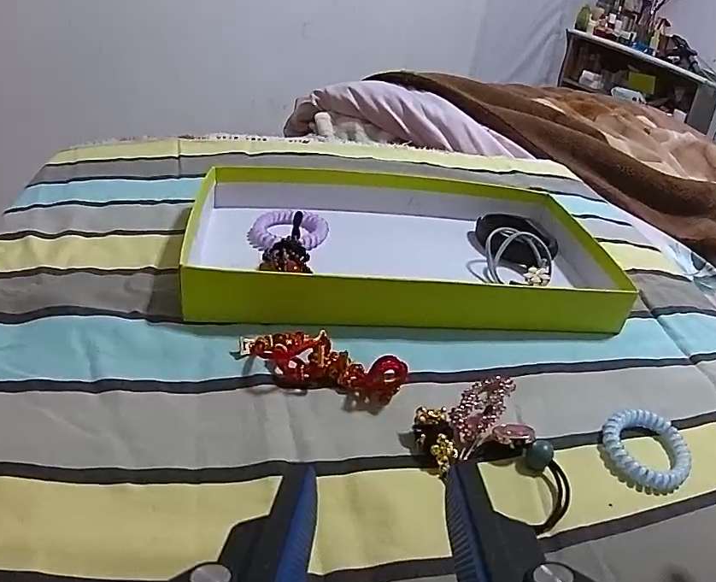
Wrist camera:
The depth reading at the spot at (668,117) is 156.4 cm.
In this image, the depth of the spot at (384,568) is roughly 17.2 cm.
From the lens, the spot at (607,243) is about 43.0 cm away.
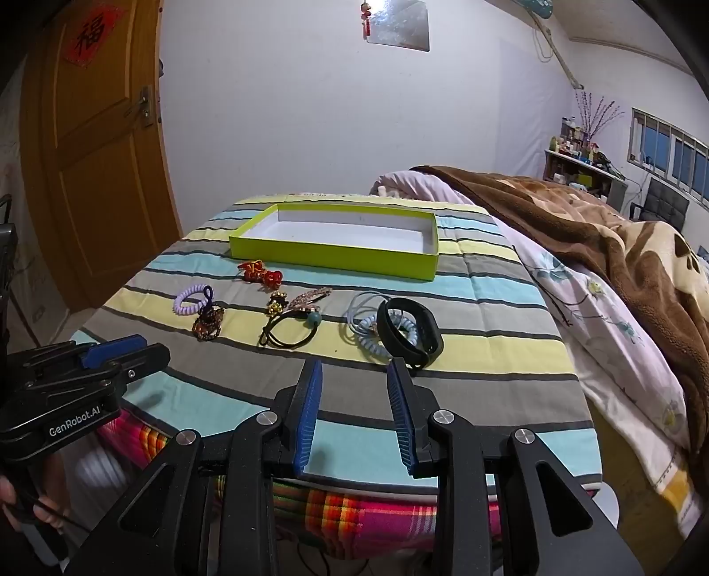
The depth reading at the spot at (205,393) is 18.6 cm.
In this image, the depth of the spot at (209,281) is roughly 32.0 cm.
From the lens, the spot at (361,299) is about 28.6 cm away.
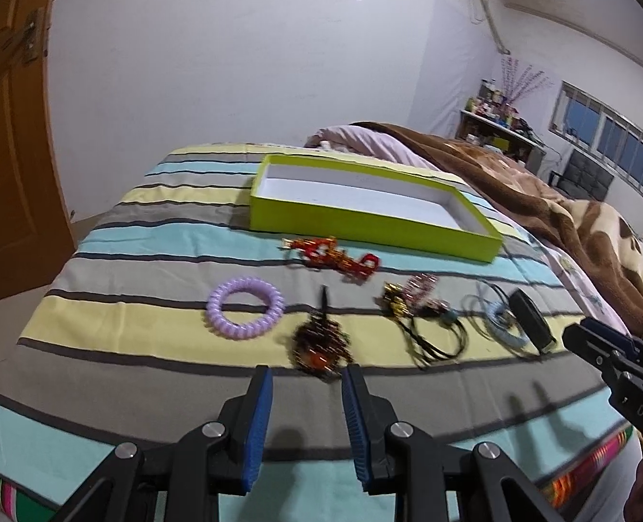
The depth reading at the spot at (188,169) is 38.7 cm.
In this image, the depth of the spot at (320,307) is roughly 20.8 cm.
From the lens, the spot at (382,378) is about 16.6 cm away.
